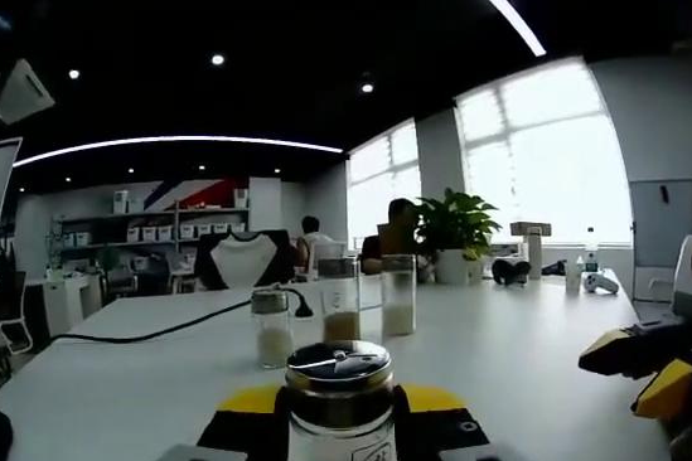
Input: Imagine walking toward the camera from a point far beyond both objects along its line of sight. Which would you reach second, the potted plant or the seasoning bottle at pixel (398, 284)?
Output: The seasoning bottle.
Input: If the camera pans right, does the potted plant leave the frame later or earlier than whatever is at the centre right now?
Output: Later.
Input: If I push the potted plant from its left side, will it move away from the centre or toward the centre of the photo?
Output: Away from the centre.
